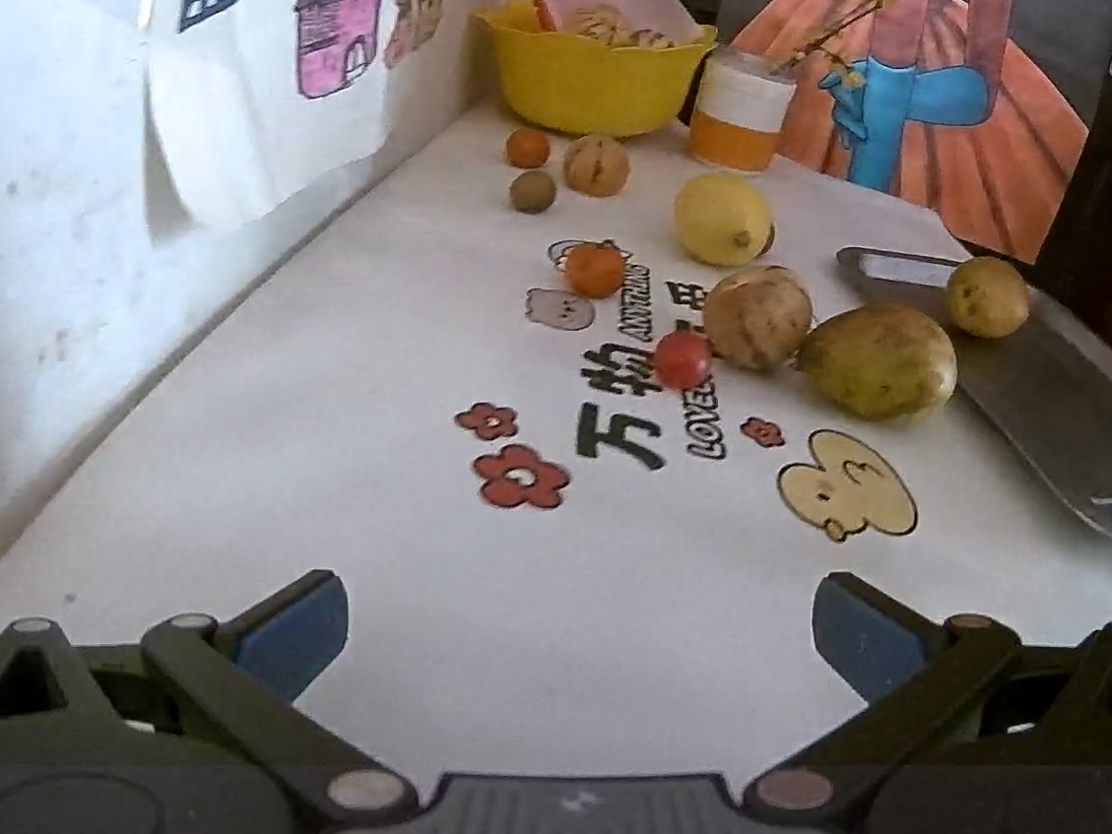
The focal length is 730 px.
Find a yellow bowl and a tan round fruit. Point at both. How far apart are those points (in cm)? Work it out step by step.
Yellow bowl: at (571, 84), depth: about 54.5 cm
Tan round fruit: at (757, 315), depth: about 29.7 cm
Difference across the image: about 23.2 cm
Depth difference = 54.5 - 29.7 = 24.8 cm
Total distance = sqrt(difference across the image^2 + depth difference^2) = sqrt(23.2^2 + 24.8^2) = 34.0 cm
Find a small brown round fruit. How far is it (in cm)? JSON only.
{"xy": [987, 292], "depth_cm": 39.0}
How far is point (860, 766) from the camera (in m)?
0.060
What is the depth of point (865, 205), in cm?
63.5
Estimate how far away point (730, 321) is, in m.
0.302
